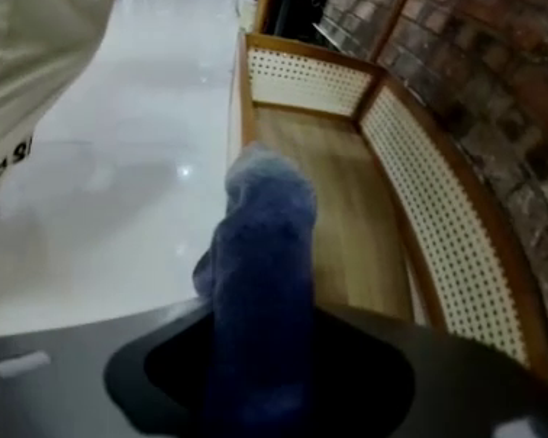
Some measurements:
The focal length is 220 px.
(1) Of the spot at (x=297, y=81) and the dark blue cloth, is the latter farther from the camera? Answer 'none' if you can't see it.
Solution: no
(2) Length of the straight line joining the spot at (x=122, y=282) and the spot at (x=273, y=81)? Measure in centimeters. Roughly is fine.
Solution: roughly 42 cm
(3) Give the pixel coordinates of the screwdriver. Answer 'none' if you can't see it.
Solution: none
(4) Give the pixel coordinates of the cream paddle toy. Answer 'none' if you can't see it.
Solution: none
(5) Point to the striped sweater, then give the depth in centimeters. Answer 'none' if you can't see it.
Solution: none
(6) How far is the spot at (x=429, y=303) from where the picture was taken? Measure in centimeters. Roughly is fine.
Solution: roughly 29 cm
